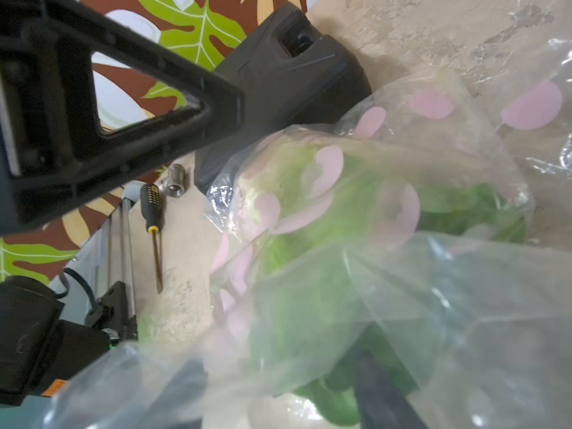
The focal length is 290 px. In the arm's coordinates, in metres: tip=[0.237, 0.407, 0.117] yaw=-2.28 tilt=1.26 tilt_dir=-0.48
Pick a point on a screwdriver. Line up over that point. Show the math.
Screwdriver: at (149, 193)
Going straight down, the gripper lands at: (384, 413)
Gap right in the picture ≈ -0.286 m
Gap up in the picture ≈ 0.274 m
Picture right, in the arm's axes = (cos(yaw), sin(yaw)) = (cos(-2.28), sin(-2.28)) = (-0.651, -0.759)
Picture up, in the arm's axes = (-sin(yaw), cos(yaw)) = (0.759, -0.651)
Move = gap right * picture right + gap up * picture up = -0.286 * (-0.651, -0.759) + 0.274 * (0.759, -0.651) = (0.394, 0.039) m
Target = tip + move = (0.237, 0.407) + (0.394, 0.039) = (0.631, 0.446) m
Distance to move = sqrt(0.394^2 + 0.039^2) = 0.396 m
Lined up before moving (within 0.02 m)? 0.396 >= 0.02, so no
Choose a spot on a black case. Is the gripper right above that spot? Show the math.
Black case: at (299, 78)
Going straight down, the gripper lands at: (384, 413)
Gap right in the picture ≈ -0.001 m
Gap up in the picture ≈ 0.233 m
Picture right, in the arm's axes = (cos(yaw), sin(yaw)) = (cos(-2.28), sin(-2.28)) = (-0.651, -0.759)
Picture up, in the arm's axes = (-sin(yaw), cos(yaw)) = (0.759, -0.651)
Move = gap right * picture right + gap up * picture up = -0.001 * (-0.651, -0.759) + 0.233 * (0.759, -0.651) = (0.177, -0.151) m
Target = tip + move = (0.237, 0.407) + (0.177, -0.151) = (0.414, 0.256) m
Distance to move = sqrt(0.177^2 + (-0.151)^2) = 0.233 m
Lined up (within 0.02 m)? 0.233 >= 0.02, so no
